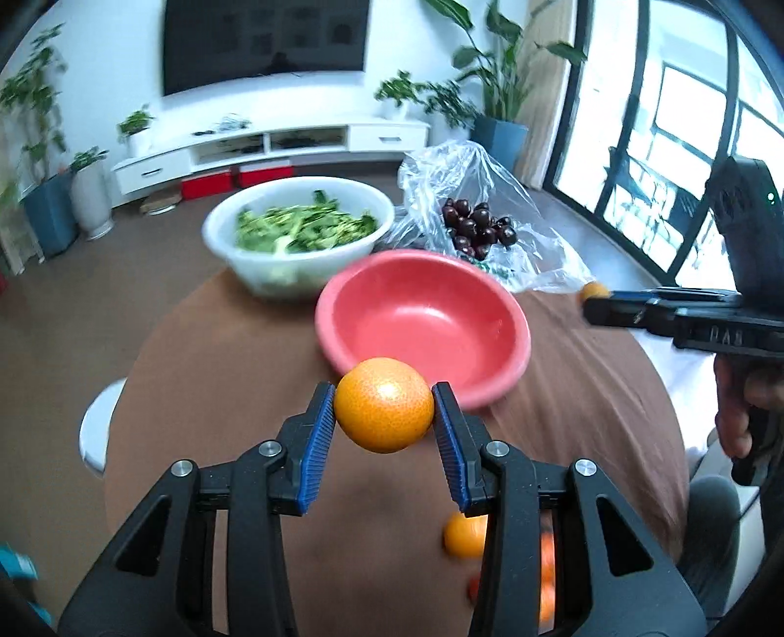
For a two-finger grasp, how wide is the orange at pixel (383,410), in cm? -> The width across the orange at pixel (383,410) works out to 3.6 cm.
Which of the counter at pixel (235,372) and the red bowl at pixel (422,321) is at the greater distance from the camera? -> Of the counter at pixel (235,372) and the red bowl at pixel (422,321), the one with the larger depth is the red bowl.
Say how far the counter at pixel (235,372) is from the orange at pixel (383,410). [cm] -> The distance of the counter at pixel (235,372) from the orange at pixel (383,410) is about 22.3 cm.
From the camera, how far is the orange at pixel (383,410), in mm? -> The orange at pixel (383,410) has a depth from the camera of 100 mm.
